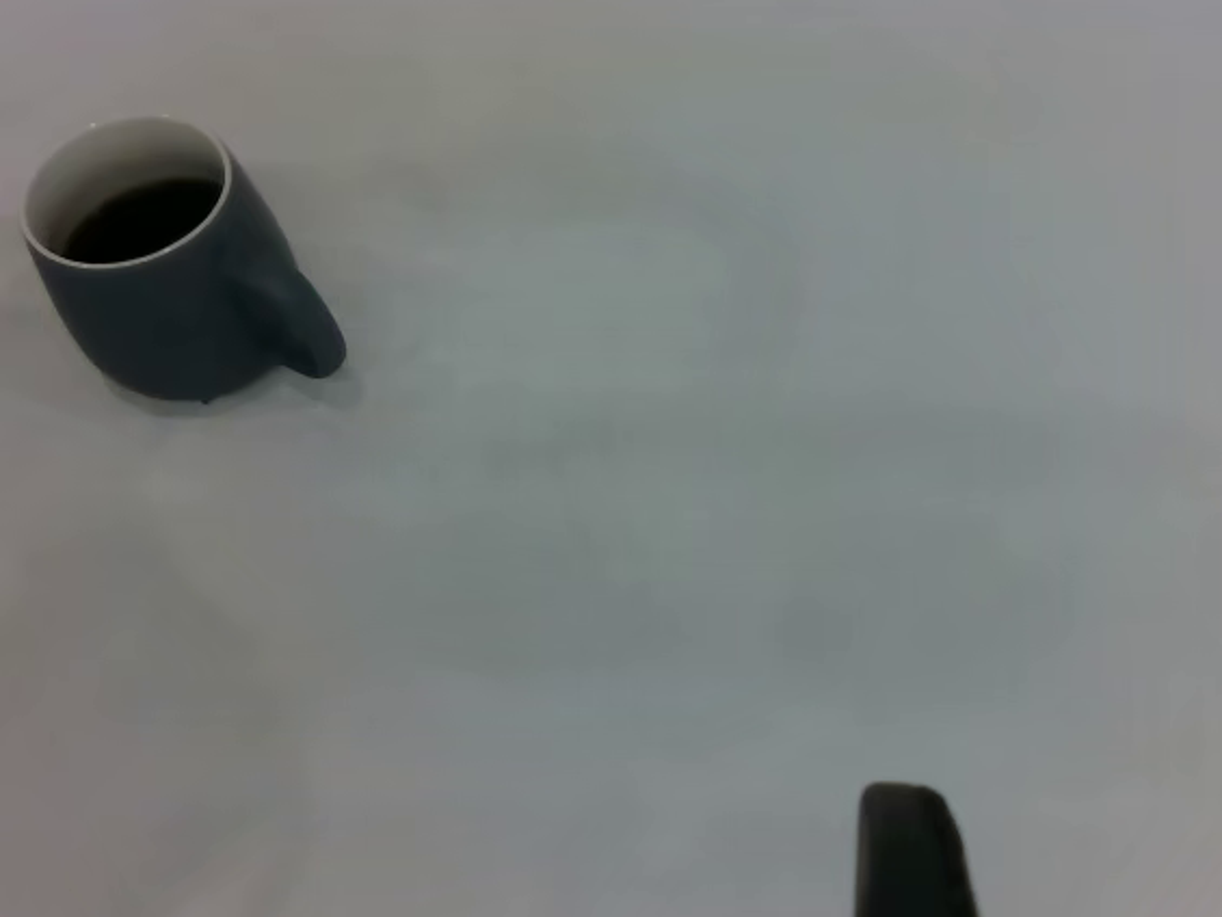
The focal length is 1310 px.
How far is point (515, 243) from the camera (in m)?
0.610
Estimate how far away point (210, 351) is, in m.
0.542
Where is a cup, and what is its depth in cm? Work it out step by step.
Position in the image: (163, 267)
Opposite edges: (70, 334), (273, 214)
Span in the image = √((273 − 70)² + (334 − 214)²) = 236 px
Actual span ≈ 9.4 cm
Depth = focal length × actual span ÷ span in the image = 1310 × 9.4 ÷ 236 = 52.2 cm
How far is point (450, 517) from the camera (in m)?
0.539
